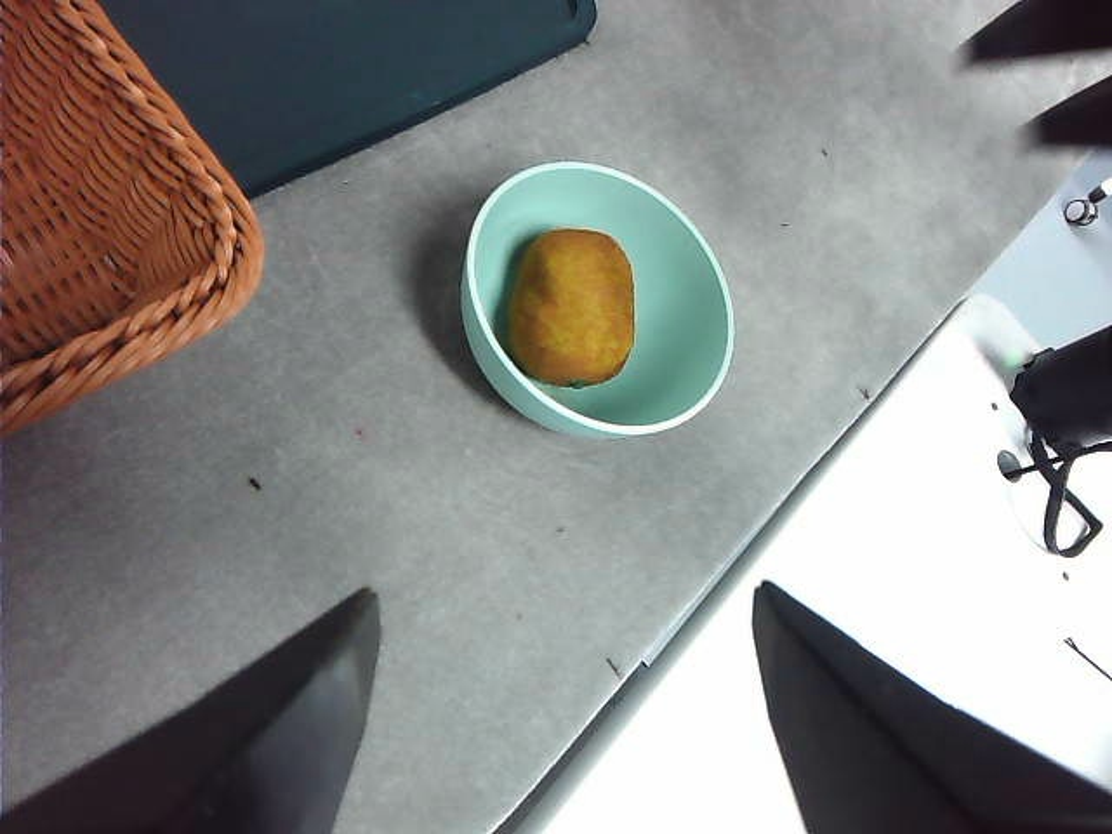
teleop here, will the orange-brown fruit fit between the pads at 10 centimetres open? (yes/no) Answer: yes
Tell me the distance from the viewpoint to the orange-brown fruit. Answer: 32.2 centimetres
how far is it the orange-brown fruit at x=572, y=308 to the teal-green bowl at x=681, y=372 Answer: 5.8 centimetres
